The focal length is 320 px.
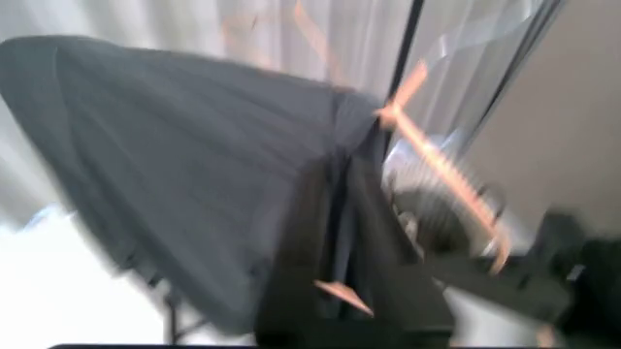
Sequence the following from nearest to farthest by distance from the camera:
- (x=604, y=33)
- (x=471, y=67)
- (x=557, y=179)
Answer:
(x=604, y=33), (x=557, y=179), (x=471, y=67)

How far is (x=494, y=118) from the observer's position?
1.539 metres

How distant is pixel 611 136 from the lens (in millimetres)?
1124

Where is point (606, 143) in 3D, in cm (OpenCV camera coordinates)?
(109.0, -12.3, 114.1)

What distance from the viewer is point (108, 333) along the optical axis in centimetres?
111.5

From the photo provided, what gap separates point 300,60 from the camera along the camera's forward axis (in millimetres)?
1230

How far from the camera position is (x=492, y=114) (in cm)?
154.2

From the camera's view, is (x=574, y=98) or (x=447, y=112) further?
(x=447, y=112)

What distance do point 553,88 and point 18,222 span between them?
230.9 centimetres

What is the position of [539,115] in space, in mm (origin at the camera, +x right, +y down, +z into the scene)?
(991, -264, 1336)

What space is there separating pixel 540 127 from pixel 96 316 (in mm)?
1928

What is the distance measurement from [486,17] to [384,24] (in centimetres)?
49.4

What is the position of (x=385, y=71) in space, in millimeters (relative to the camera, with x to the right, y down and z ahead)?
(344, -472, 1400)

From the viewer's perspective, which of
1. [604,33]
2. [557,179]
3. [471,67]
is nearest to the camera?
[604,33]

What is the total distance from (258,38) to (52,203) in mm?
1143

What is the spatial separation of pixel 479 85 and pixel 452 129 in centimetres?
29.0

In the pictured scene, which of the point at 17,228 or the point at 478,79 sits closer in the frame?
the point at 17,228

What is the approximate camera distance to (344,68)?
132.4 cm

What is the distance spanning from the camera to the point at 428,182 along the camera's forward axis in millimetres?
1250

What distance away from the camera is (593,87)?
114.5 centimetres

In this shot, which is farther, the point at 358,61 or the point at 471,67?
the point at 471,67

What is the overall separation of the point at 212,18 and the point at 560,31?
1307 millimetres

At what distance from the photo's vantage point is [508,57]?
154.8 centimetres
